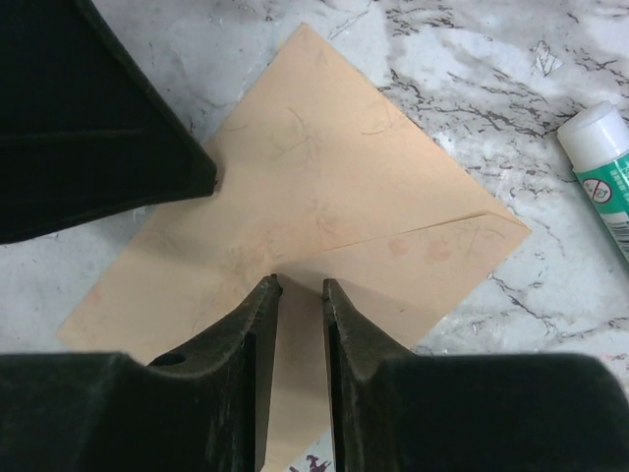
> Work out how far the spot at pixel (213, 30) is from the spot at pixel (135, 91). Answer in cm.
5.2 centimetres
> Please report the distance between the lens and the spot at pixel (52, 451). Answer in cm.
3.1 centimetres
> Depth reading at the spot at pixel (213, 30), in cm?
14.0 centimetres
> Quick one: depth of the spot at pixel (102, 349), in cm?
16.5 centimetres
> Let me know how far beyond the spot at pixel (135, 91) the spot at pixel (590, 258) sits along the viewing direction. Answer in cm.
3.9 centimetres
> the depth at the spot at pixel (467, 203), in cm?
14.4 centimetres
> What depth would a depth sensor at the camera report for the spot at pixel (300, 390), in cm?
16.1 centimetres
